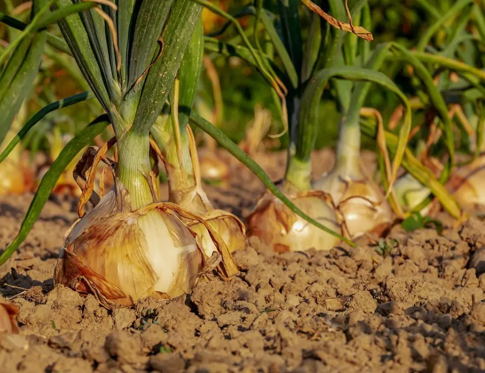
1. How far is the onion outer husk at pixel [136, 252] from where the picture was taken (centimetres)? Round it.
57 cm
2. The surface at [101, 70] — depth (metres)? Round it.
0.58 m
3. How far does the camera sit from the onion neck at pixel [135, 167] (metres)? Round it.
0.59 m
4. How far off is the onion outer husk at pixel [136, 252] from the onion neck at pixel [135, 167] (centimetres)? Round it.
5 cm
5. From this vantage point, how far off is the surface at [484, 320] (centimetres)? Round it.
53 cm
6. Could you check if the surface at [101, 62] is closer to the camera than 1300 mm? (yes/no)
yes
